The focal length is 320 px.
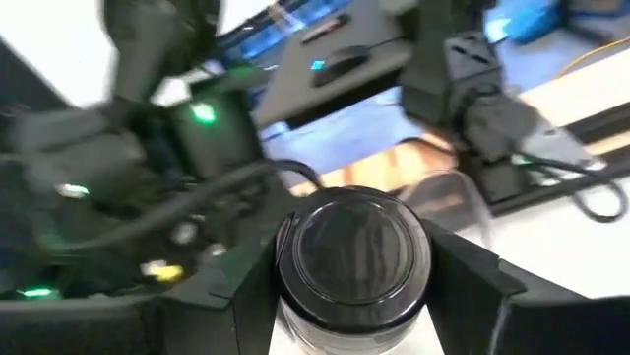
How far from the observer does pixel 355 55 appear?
606 millimetres

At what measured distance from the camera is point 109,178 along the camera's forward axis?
183 mm

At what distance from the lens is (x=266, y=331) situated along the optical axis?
0.081 meters

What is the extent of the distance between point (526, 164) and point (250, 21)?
2942mm

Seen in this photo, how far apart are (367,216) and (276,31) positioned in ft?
10.039

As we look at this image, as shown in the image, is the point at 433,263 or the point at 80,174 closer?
the point at 433,263

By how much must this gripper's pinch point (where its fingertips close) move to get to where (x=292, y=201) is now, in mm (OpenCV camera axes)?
(-29, -4, 98)

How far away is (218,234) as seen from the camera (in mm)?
203

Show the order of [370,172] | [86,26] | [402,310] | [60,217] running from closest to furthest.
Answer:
[402,310] < [60,217] < [370,172] < [86,26]

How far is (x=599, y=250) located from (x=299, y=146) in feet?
1.596

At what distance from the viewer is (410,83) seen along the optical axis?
25.2cm

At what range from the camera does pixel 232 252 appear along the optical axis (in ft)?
0.258

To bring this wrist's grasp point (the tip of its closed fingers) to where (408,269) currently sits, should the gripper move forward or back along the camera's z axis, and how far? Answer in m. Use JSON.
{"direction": "back", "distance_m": 0.026}

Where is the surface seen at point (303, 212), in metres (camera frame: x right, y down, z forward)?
(-0.005, 0.010, 0.094)

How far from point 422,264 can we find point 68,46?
9.981 feet

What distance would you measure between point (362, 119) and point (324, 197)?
0.522m

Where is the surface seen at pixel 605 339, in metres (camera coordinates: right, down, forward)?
(0.037, 0.021, 0.041)

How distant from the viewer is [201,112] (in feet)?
0.631

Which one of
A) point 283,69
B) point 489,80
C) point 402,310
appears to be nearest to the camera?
point 402,310

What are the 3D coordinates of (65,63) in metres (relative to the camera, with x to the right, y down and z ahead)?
(-1.881, -0.846, 2.312)

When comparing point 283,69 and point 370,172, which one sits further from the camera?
point 283,69

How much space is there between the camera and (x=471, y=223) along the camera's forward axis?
323 mm

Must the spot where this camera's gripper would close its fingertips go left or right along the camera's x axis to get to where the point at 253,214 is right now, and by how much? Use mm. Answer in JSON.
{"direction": "left", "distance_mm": 54}

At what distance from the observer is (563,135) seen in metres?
0.314

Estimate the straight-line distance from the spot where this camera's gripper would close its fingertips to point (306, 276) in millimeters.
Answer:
30

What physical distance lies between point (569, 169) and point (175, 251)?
33.6 cm

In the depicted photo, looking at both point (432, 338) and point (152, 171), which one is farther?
point (432, 338)
